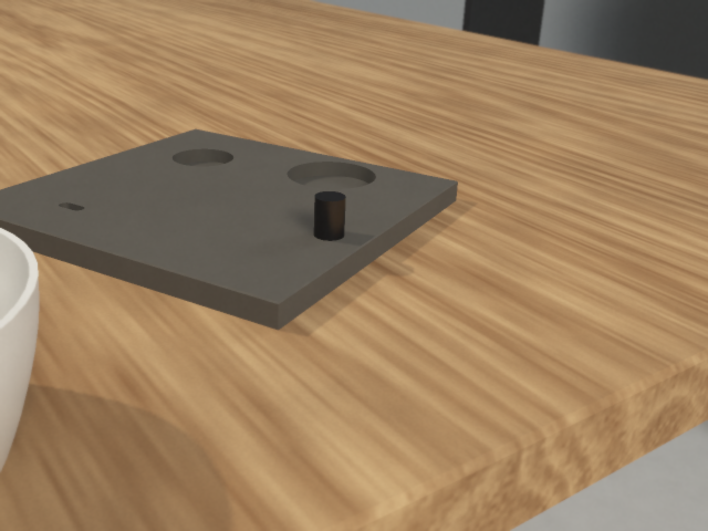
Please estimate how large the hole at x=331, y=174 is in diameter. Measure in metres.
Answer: 0.040 m
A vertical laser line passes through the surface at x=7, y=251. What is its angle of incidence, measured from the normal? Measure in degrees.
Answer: 86 deg
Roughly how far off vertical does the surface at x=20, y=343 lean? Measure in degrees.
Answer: 8 deg
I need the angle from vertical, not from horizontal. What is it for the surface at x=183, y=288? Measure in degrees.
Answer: 0 deg
